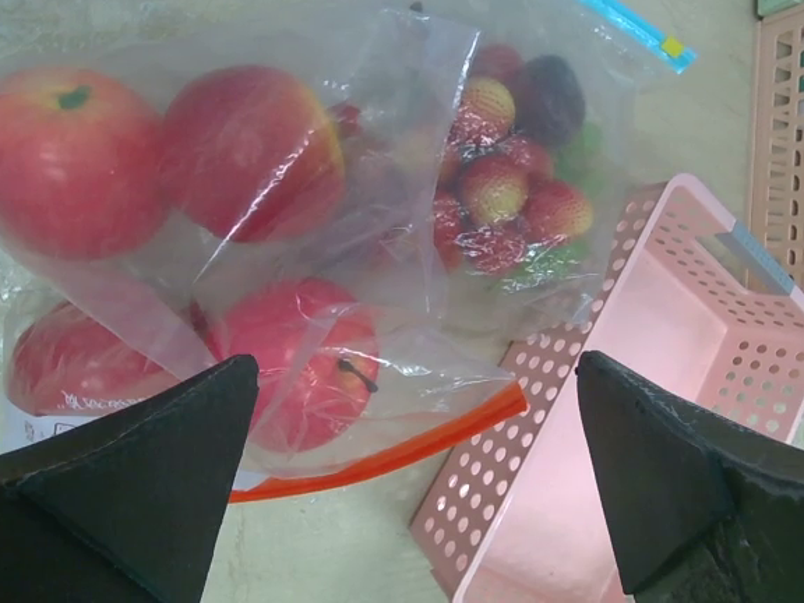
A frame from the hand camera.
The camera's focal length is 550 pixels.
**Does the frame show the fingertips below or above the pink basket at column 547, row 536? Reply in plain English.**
The fingertips appear above the pink basket at column 547, row 536 in the frame.

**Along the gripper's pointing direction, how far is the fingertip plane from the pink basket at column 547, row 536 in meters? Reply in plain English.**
That'd be 0.044 m.

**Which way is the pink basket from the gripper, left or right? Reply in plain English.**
Looks like right.

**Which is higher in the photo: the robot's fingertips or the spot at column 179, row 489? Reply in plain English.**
In the photo, the robot's fingertips appear higher than the spot at column 179, row 489.

